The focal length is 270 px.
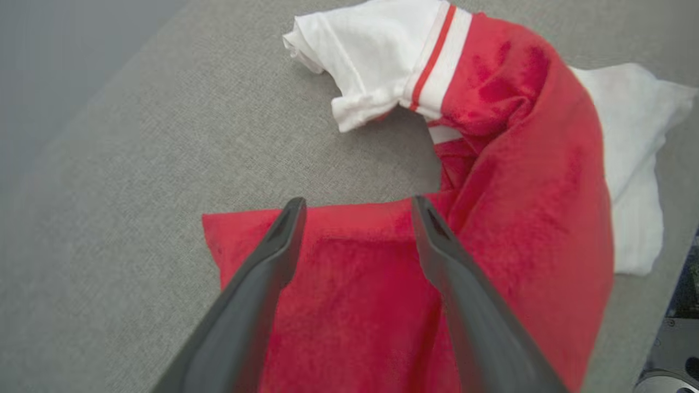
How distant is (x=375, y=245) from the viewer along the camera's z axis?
0.474 feet

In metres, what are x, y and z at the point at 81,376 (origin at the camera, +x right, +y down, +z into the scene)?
(-0.166, 0.118, 0.153)

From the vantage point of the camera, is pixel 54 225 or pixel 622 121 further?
pixel 54 225

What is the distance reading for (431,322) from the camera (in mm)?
133

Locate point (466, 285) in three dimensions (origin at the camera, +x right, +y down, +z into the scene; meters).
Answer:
(0.030, 0.025, 0.067)

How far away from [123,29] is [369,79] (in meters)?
0.485

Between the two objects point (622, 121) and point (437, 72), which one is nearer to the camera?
point (437, 72)

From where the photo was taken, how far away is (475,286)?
6.6 centimetres

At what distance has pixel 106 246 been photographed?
18.0 cm

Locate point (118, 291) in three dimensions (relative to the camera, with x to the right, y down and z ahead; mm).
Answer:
(-150, 68, 167)

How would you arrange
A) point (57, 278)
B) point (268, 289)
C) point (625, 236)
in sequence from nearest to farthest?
point (268, 289)
point (625, 236)
point (57, 278)

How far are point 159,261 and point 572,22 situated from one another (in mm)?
341

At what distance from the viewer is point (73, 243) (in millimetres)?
186

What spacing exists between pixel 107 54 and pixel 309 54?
0.422 m

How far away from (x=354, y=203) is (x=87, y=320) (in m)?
0.191

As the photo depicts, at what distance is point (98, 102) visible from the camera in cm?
24.3

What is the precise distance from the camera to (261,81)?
20.8 cm

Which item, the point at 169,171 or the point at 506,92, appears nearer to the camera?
the point at 506,92

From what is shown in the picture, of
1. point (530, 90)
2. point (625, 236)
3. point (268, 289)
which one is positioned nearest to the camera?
point (268, 289)

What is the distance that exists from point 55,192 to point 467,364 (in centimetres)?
30.9

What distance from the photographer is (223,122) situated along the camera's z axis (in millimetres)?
200

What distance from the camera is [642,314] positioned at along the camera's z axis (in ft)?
0.462

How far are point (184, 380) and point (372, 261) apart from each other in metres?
0.105
